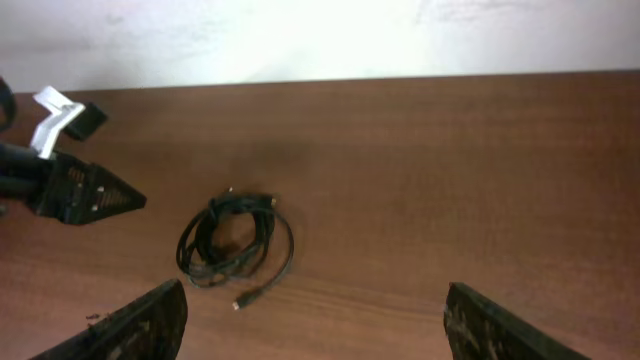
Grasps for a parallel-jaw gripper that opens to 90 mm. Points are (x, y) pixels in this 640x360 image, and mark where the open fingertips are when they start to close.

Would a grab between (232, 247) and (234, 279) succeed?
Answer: Yes

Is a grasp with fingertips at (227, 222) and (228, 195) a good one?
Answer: Yes

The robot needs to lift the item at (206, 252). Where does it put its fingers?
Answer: [[227, 191], [228, 227]]

